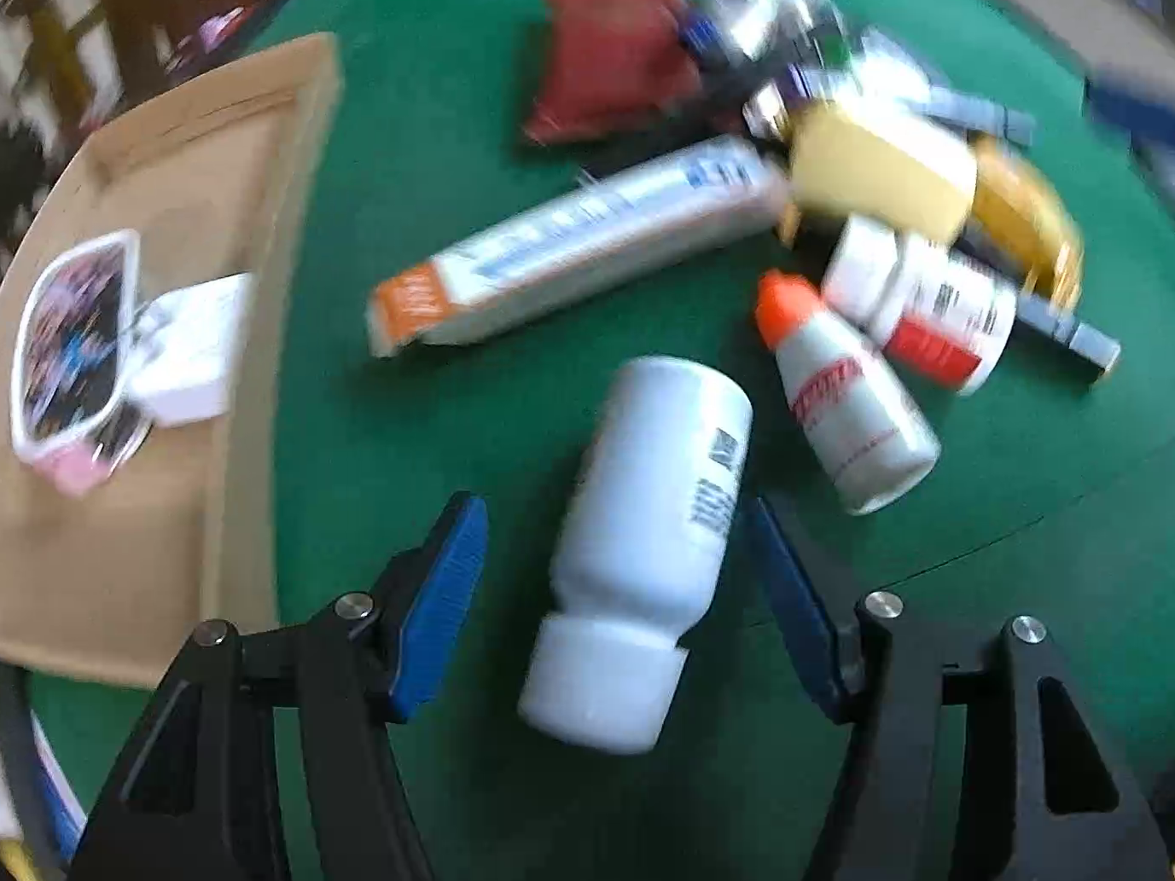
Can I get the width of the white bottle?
3.3cm.
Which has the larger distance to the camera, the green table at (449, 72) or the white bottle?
The green table.
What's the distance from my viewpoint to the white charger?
12.3cm.
